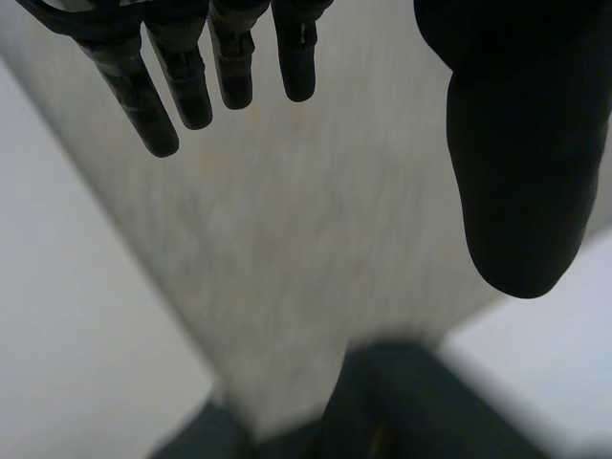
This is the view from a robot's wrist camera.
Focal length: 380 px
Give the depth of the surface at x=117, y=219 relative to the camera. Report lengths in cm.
55.0 cm
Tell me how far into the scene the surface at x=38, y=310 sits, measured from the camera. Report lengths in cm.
50.2 cm
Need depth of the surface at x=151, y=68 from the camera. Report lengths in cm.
54.1 cm
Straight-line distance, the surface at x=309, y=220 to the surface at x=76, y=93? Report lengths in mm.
386 mm
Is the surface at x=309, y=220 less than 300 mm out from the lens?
No
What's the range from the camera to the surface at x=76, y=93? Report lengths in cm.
53.8 cm
